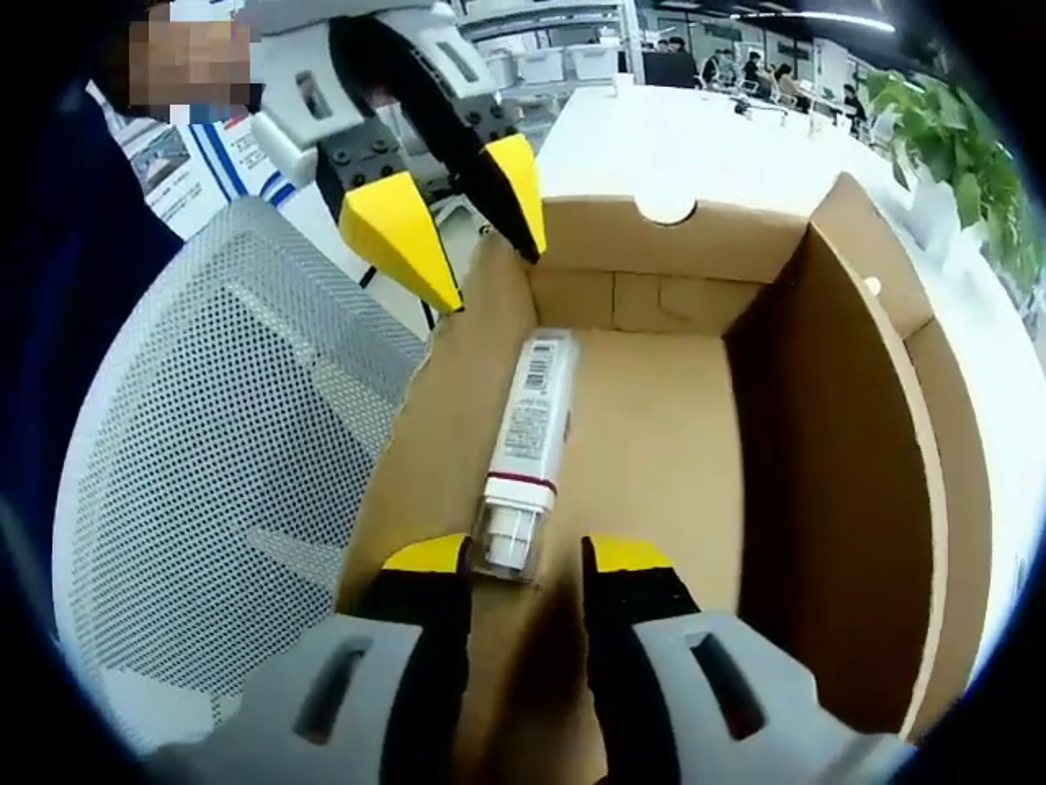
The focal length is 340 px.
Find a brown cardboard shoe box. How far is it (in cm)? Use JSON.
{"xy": [775, 429], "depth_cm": 14.2}
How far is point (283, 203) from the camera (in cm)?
102.8
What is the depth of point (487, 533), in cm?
12.7
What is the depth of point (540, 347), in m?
0.168
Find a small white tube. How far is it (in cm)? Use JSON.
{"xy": [520, 491], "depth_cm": 13.0}
